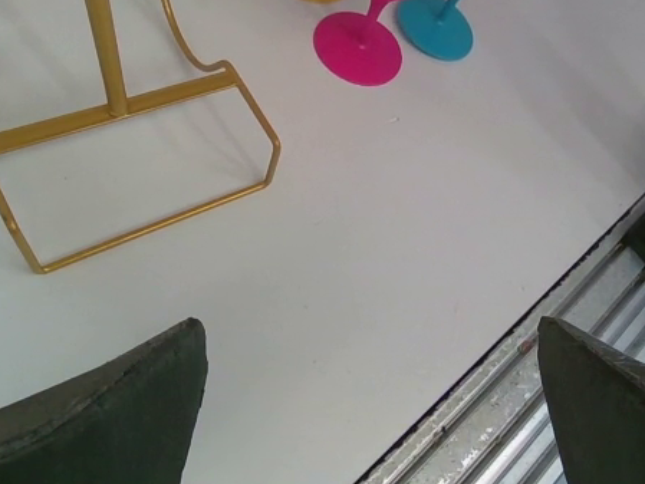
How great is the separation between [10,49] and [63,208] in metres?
0.120

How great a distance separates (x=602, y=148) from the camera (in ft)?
1.599

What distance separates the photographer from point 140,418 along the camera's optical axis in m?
0.110

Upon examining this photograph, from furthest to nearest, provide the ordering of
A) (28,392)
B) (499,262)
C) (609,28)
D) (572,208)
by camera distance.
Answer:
(609,28) → (572,208) → (499,262) → (28,392)

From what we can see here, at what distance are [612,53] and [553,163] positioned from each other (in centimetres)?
17.7

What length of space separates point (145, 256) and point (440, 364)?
0.652ft

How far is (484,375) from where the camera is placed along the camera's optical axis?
36.8 centimetres

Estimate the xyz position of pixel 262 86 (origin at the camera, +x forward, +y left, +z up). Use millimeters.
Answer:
(422, 43, 114)

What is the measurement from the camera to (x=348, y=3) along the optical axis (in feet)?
1.575

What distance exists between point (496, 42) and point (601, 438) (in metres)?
0.475

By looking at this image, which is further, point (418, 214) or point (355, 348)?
point (418, 214)

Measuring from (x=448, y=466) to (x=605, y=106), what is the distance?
37.2cm

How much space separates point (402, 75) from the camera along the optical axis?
462 mm

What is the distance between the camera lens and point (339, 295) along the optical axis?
368 mm

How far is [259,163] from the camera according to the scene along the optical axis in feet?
1.296

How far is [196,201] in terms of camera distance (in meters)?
0.372

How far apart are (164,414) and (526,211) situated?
0.375 metres

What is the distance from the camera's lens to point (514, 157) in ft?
1.495

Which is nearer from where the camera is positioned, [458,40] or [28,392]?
[28,392]

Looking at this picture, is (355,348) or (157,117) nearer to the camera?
(355,348)

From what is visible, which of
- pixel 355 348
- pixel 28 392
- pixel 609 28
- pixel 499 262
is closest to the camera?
pixel 28 392

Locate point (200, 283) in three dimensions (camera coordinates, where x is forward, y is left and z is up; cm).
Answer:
(35.0, 7.4, -2.6)

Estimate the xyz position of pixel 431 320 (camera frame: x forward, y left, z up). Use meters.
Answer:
(0.376, -0.075, -0.054)
